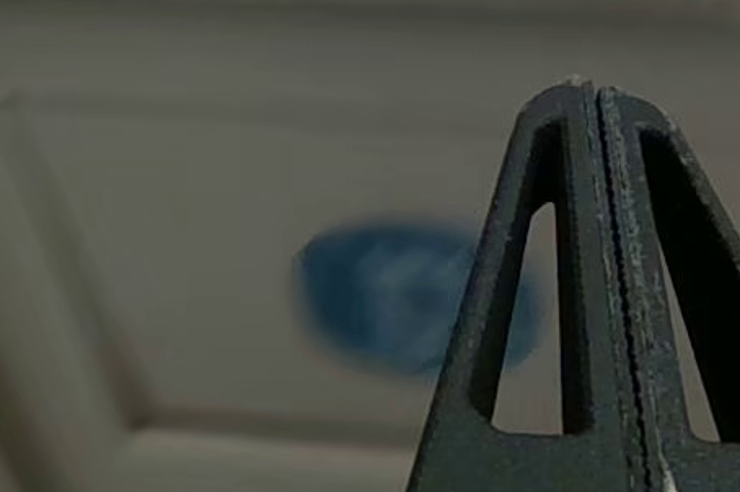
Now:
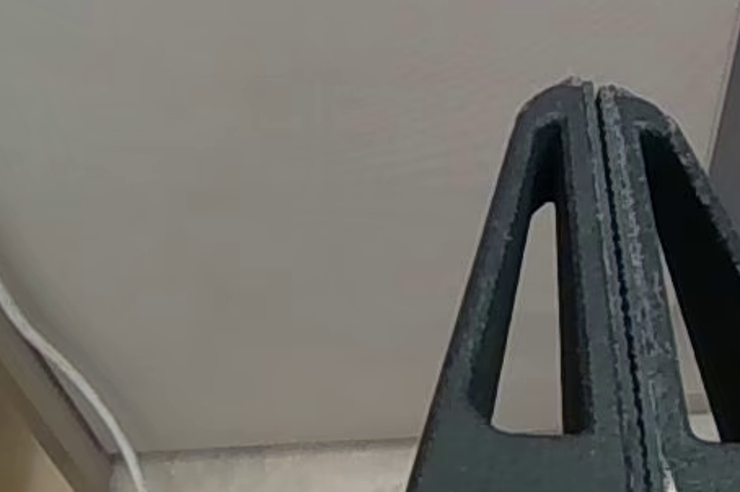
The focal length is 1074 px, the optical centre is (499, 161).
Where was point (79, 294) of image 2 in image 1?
out of view
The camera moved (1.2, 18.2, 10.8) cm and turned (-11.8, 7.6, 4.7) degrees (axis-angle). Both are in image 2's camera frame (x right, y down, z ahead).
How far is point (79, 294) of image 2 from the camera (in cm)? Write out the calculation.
Same point in image 1: out of view, so can't triangulate
Depth by eye ~ 63.3 cm
